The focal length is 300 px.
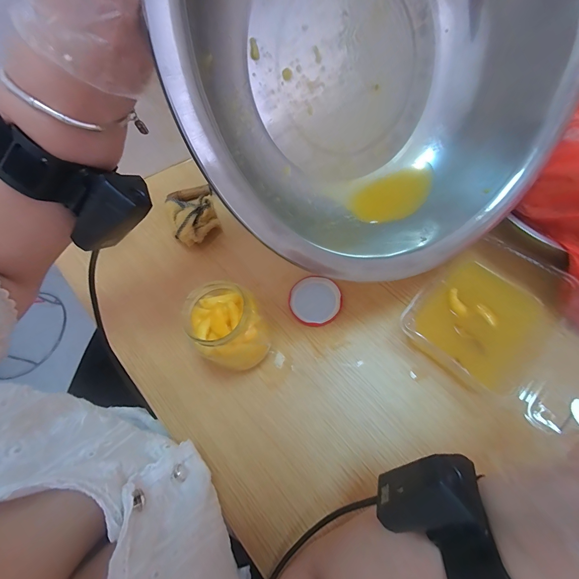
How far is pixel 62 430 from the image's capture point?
0.796 feet

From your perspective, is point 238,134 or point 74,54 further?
point 238,134

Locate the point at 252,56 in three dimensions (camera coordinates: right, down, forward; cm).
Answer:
(-3.5, -21.9, 28.0)

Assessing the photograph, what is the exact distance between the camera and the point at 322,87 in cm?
31.6

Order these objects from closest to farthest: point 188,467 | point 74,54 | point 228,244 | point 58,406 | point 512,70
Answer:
point 74,54 < point 58,406 < point 188,467 < point 512,70 < point 228,244

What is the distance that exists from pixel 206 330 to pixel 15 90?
0.220 meters

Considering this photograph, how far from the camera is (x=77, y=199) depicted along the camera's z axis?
0.711ft

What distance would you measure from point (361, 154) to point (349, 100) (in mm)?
59

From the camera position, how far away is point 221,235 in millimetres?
475

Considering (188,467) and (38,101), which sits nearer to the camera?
(38,101)

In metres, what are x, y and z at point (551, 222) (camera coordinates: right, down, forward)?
(0.297, -0.076, 0.338)

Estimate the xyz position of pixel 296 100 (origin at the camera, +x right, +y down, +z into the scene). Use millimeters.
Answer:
(8, -198, 312)

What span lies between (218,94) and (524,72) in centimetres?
31.0

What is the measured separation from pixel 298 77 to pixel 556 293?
376mm

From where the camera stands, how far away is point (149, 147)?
507 millimetres

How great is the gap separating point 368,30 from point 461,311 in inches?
12.98

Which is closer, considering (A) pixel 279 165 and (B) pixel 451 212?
(A) pixel 279 165

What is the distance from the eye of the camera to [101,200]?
21.3 cm

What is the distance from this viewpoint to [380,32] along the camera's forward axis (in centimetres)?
31.1

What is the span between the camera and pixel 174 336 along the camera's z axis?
15.61 inches

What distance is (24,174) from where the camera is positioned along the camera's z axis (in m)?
0.195

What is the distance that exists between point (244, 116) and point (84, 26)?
157 mm

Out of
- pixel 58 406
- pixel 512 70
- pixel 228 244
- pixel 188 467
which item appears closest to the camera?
pixel 58 406
